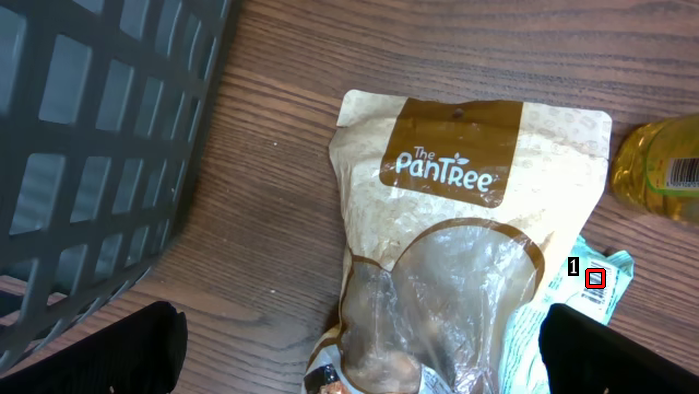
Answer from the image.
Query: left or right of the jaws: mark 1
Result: right
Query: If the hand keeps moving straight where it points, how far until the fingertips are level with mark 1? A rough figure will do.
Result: 101 mm
